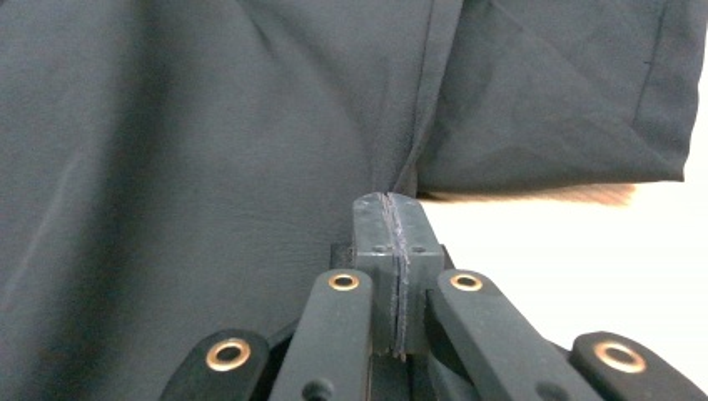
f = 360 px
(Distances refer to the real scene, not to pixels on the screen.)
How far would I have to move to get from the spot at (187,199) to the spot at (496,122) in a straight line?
Somewhere around 117 millimeters.
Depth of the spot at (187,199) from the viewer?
About 139 millimeters from the camera.
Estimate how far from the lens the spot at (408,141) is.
130 millimeters, roughly.
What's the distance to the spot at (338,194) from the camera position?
The camera is 130 millimeters from the spot at (338,194).
